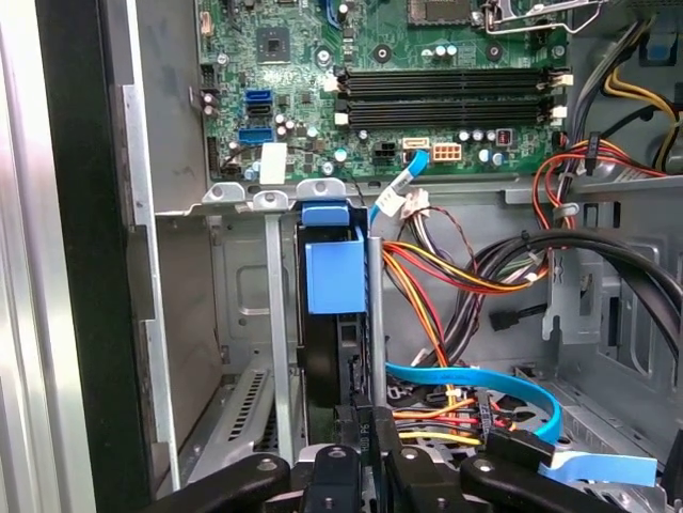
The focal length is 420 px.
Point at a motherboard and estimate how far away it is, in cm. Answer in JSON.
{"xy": [356, 82], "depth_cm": 27.2}
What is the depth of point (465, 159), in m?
0.28
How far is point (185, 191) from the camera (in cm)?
24.5
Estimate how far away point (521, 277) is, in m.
0.26
